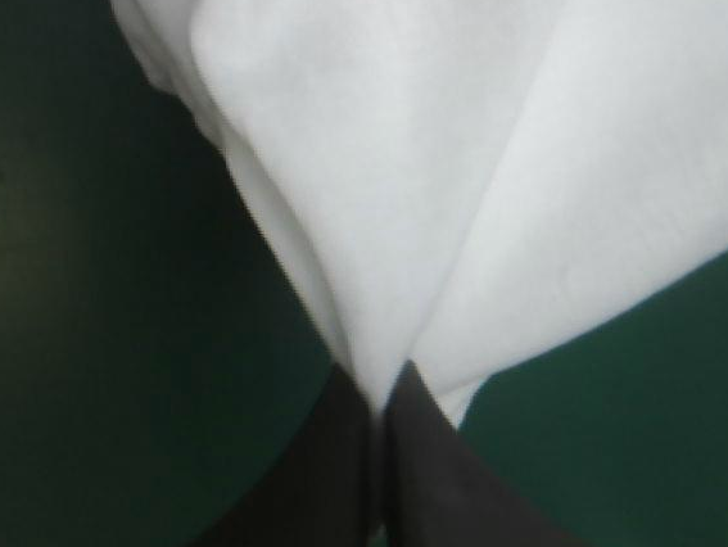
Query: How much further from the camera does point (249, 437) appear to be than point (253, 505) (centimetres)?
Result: 13.3 cm
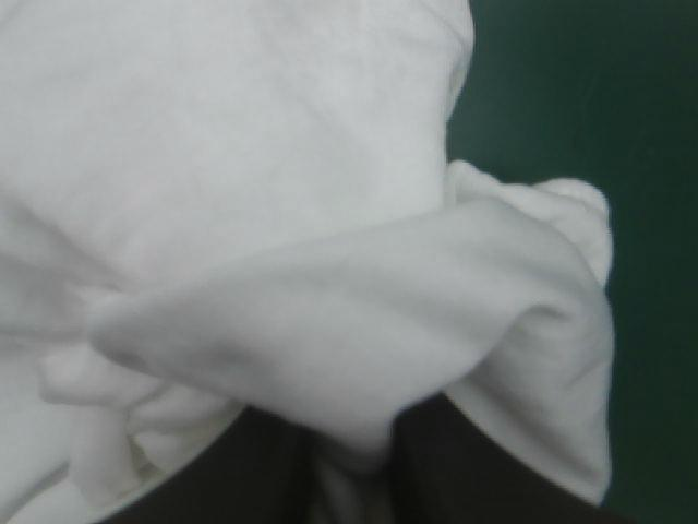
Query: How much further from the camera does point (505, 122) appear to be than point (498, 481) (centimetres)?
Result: 9.2 cm
